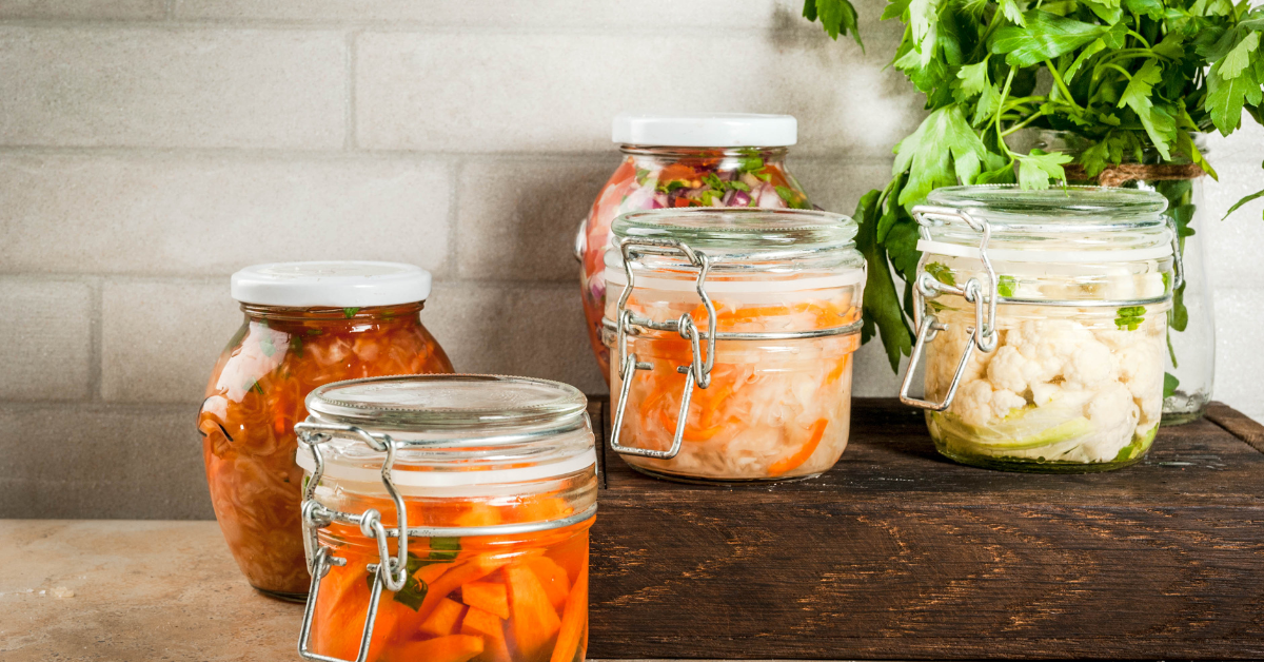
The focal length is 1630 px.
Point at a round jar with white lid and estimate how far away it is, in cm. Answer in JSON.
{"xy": [278, 382], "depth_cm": 66.3}
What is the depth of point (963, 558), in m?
0.615
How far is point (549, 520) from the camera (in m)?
0.540
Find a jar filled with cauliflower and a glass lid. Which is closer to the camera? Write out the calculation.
Jar filled with cauliflower: pixel (1043, 326), depth ≈ 63.5 cm
Glass lid: pixel (447, 403), depth ≈ 54.9 cm
Compare the depths: 54.9 < 63.5
Closer to the camera: glass lid
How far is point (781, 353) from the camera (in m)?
0.620
